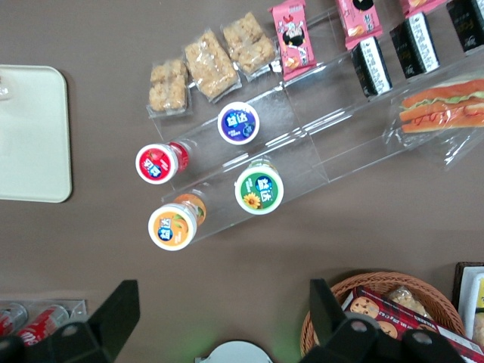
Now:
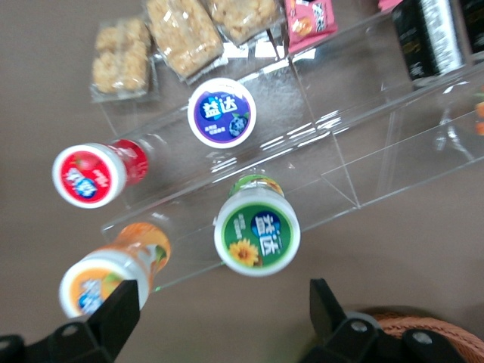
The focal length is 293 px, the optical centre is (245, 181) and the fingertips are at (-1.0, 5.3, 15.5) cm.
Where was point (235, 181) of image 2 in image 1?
[246, 166]
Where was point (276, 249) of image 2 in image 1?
[270, 198]
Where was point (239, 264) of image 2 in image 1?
[249, 207]
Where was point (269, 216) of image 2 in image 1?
[265, 179]
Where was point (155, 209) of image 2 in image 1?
[194, 186]
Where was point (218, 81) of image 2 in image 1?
[235, 103]
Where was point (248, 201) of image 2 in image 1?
[253, 170]
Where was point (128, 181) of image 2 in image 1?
[178, 168]
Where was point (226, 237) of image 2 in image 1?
[241, 191]
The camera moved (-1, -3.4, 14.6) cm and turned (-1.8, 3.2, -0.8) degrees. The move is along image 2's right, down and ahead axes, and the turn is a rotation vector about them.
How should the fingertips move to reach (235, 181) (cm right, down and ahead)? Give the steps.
Match in image 1: (246, 166)
Lens distortion: small
Corrected for the turn = (246, 166) rotated by (1.8, -3.2, 0.8) degrees = (230, 157)
Parallax in y = 157 - 181 = -24 px
Pixels from centre = 157 - 181 = -24 px
Depth = (focal length * move down - pixels from centre * move ahead) / parallax = (293 * (-3.4) - (-24) * 14.6) / (-24) = (-996.2 - (-350.4)) / (-24) = -645.8 / (-24) = 26.9 cm
Right of the camera = (x - centre x) * depth / focal length = (235 - 245) * 26.9 / 293 = -0.9 cm
Down from the camera = (y - centre y) * depth / focal length = (181 - 181) * 26.9 / 293 = 0.0 cm
Offset = (right, down, depth) - fingertips = (-0.9, 0.0, 26.9) - (-1.0, 5.3, 15.5) = (0.1, -5.3, 11.4) cm
Would the fingertips close on that exact spot? no
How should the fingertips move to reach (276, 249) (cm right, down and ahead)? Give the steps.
Match in image 1: (270, 198)
Lens distortion: small
Corrected for the turn = (270, 198) rotated by (1.8, -3.2, 0.8) degrees = (253, 189)
Parallax in y = 189 - 249 = -60 px
Pixels from centre = 189 - 181 = 8 px
Depth = (focal length * move down - pixels from centre * move ahead) / parallax = (293 * (-3.4) - 8 * 14.6) / (-60) = (-996.2 - 116.8) / (-60) = -1113 / (-60) = 18.6 cm
Right of the camera = (x - centre x) * depth / focal length = (276 - 245) * 18.6 / 293 = 2.0 cm
Down from the camera = (y - centre y) * depth / focal length = (249 - 181) * 18.6 / 293 = 4.3 cm
Offset = (right, down, depth) - fingertips = (2.0, 4.3, 18.6) - (-1.0, 5.3, 15.5) = (3.0, -1.0, 3.1) cm
Would the fingertips close on that exact spot? no
